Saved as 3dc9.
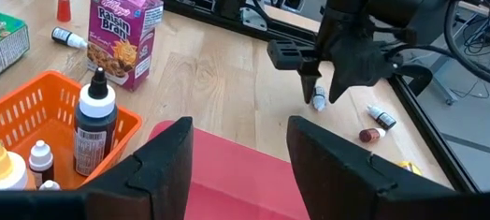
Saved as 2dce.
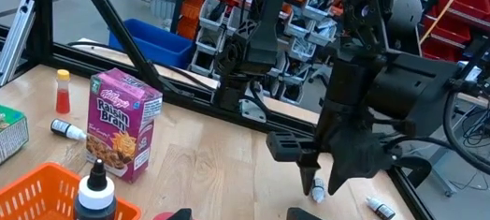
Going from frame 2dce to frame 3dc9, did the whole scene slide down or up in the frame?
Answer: Up.
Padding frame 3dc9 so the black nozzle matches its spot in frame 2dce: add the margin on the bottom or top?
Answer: Top.
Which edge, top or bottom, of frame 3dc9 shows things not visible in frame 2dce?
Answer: Bottom.
